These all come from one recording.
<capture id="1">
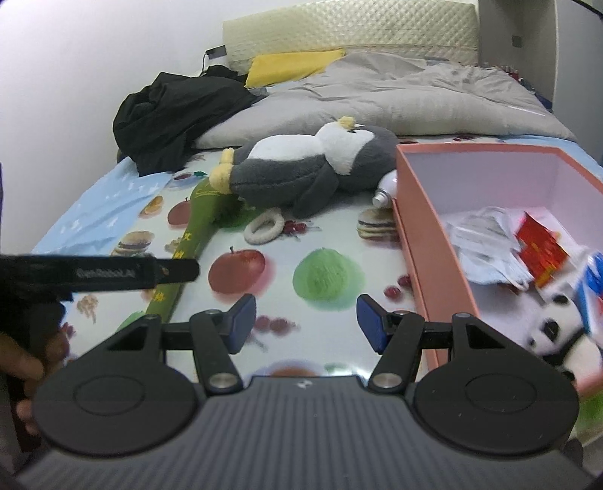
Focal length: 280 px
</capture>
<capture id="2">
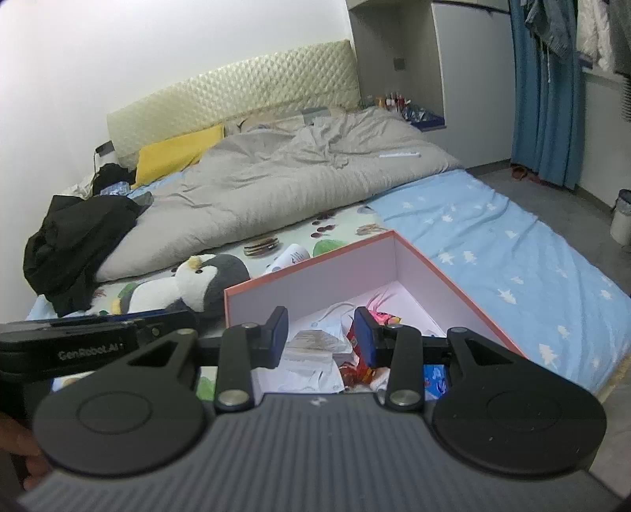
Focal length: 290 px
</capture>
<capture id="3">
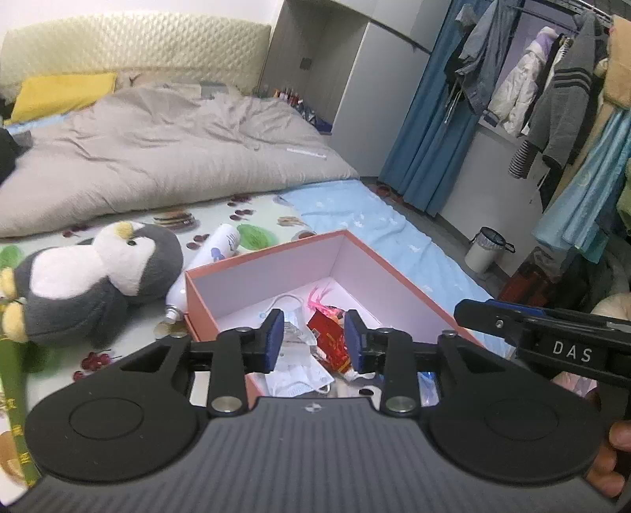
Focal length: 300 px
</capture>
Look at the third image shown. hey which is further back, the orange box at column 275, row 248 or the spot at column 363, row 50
The spot at column 363, row 50.
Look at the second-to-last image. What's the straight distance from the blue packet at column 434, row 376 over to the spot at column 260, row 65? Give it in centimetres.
Approximately 196.0 centimetres.
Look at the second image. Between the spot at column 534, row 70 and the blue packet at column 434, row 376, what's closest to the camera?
The blue packet at column 434, row 376.
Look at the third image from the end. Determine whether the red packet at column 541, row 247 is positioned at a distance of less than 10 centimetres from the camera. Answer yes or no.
No.
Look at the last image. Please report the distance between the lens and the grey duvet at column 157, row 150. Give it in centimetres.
Approximately 64.9 centimetres.
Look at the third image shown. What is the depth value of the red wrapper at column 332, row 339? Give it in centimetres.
Approximately 43.0 centimetres.
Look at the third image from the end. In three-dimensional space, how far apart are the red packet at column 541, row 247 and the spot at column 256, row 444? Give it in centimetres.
Approximately 36.7 centimetres.
